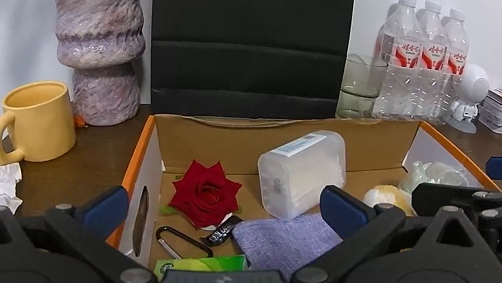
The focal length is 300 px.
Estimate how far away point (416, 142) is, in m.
0.33
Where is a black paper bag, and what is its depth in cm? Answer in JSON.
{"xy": [255, 5], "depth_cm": 35.3}
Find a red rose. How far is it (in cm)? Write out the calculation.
Pixel: (206, 193)
Edges: (184, 174), (228, 215)
Span in the image = √((228 - 184)² + (215 - 174)²) = 60 px
Real span ≈ 5.4 cm
Distance = focal length × real span / span in the image = 300 × 5.4 / 60 = 27.0 cm
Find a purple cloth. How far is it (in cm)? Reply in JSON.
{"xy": [285, 236], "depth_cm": 23.8}
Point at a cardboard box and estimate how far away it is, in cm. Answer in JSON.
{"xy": [304, 129], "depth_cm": 31.7}
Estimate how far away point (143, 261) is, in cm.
20.1
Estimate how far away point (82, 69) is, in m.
0.39
